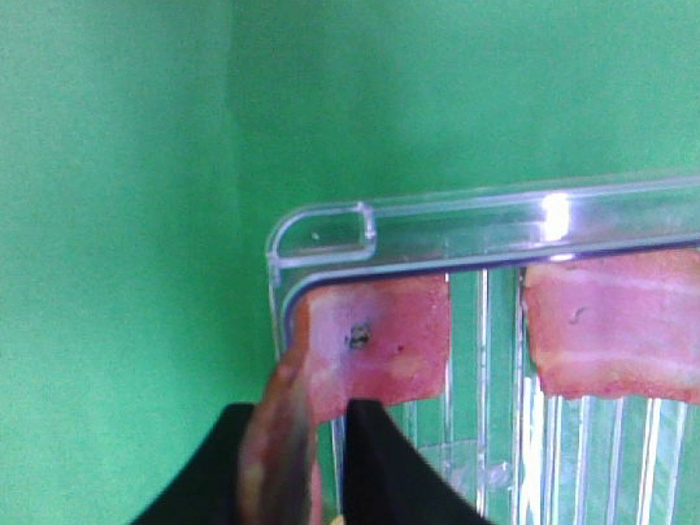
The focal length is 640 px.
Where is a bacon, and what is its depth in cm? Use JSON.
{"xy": [620, 326], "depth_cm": 18.4}
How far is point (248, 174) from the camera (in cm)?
17.0
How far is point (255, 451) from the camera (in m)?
0.10
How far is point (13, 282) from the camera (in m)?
0.17
